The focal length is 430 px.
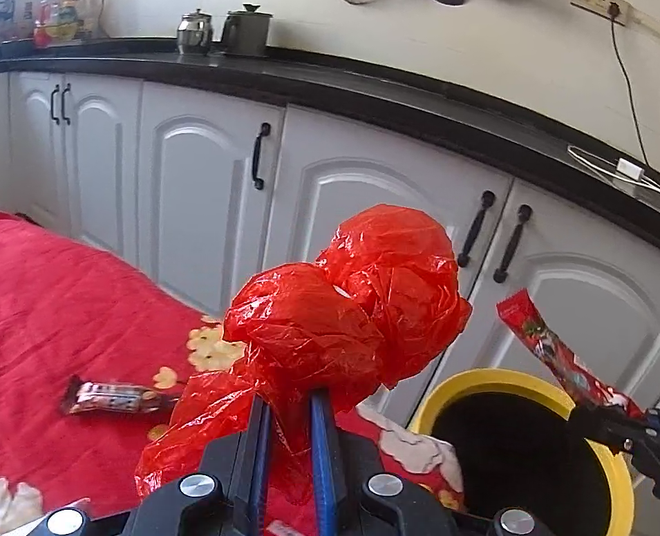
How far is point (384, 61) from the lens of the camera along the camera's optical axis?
1.113 metres

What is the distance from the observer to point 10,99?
3.726 feet

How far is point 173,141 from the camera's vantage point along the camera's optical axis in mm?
845

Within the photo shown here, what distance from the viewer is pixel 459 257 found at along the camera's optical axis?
62.7 centimetres

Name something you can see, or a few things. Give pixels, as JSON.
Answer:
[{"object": "black countertop", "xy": [355, 85]}]

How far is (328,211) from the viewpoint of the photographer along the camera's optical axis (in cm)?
72.6

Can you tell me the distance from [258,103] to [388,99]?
242mm

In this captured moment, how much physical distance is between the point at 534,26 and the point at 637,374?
0.853 m

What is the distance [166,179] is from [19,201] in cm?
95.9

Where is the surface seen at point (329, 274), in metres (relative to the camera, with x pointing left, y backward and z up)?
(0.000, -0.133, -0.002)

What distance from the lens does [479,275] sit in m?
0.634

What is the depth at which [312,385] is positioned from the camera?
108 millimetres

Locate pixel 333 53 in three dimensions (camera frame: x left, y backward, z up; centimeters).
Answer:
(-2.4, -117.0, 64.8)

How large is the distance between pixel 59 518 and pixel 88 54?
125.7cm

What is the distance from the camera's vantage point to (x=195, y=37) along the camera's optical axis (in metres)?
1.063

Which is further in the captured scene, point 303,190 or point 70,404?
point 303,190

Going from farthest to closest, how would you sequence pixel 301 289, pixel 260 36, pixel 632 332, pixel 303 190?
pixel 260 36 > pixel 303 190 > pixel 632 332 > pixel 301 289

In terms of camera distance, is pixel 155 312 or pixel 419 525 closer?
pixel 419 525
